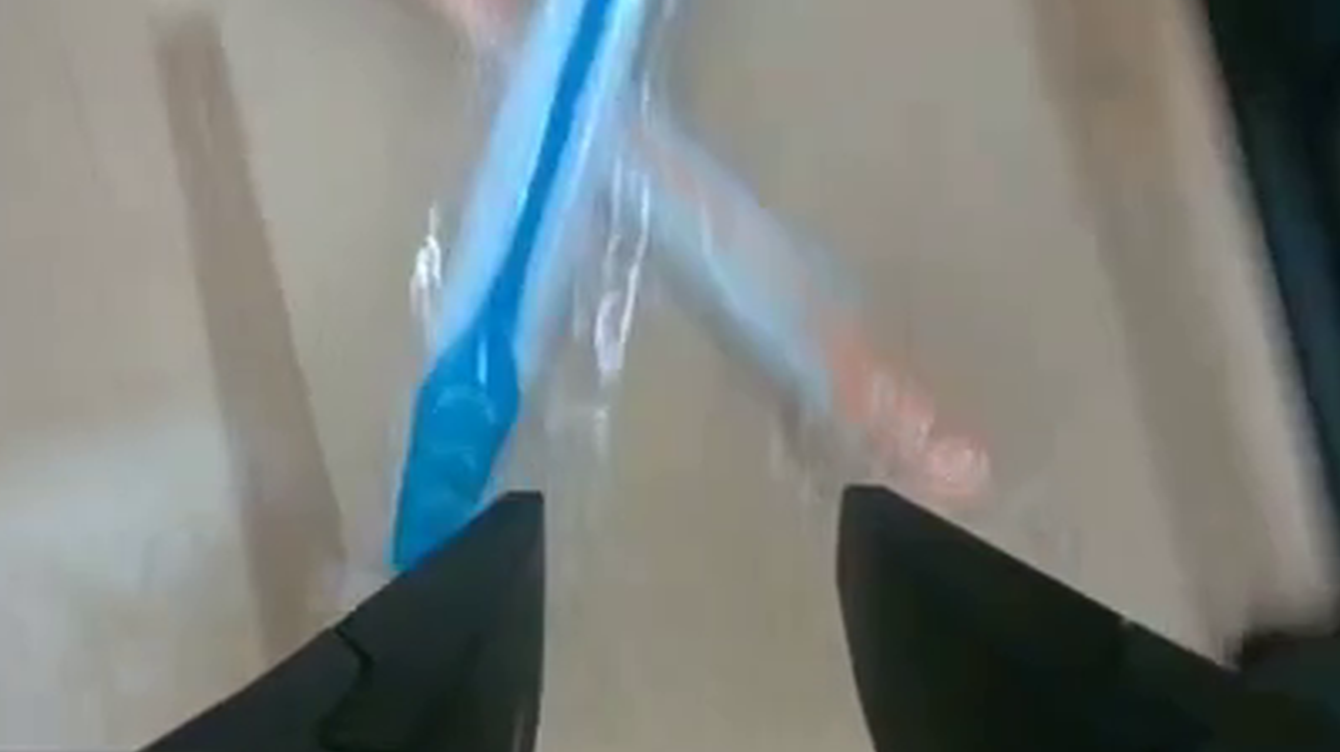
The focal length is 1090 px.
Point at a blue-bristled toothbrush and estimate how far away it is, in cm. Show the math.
Pixel: (525, 209)
Edges: (496, 126), (596, 157)
Size in pixels = √((596 − 496)² + (157 − 126)²) = 105 px
Physical size ≈ 1.2 cm
Distance from the camera = focal length × physical size ÷ size in pixels = 1090 × 1.2 ÷ 105 = 12.5 cm
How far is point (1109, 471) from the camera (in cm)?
15.0
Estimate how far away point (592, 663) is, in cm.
14.3
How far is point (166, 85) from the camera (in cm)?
14.7
